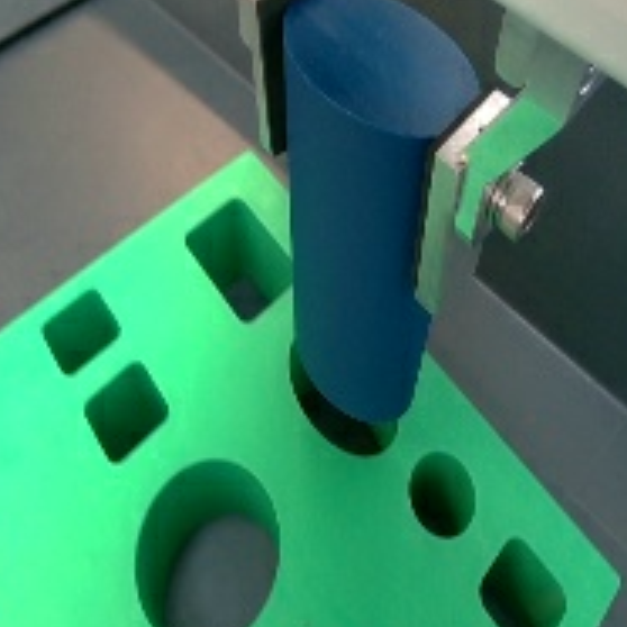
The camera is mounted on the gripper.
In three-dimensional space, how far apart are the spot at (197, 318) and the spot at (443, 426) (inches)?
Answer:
approximately 4.5 in
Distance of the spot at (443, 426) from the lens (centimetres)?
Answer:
approximately 22.1 cm
